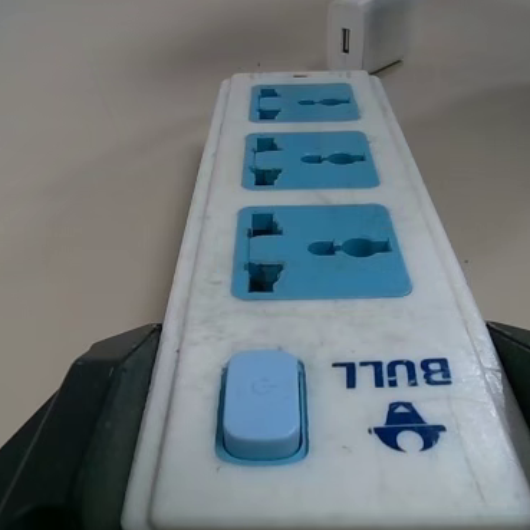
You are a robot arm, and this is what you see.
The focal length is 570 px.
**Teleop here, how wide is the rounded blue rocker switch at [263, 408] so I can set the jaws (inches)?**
0.5 in

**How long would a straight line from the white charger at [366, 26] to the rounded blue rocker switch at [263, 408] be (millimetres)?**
223 mm

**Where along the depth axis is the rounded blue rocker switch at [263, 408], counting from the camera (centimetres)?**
7.5 cm

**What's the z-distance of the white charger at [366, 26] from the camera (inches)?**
9.7 in

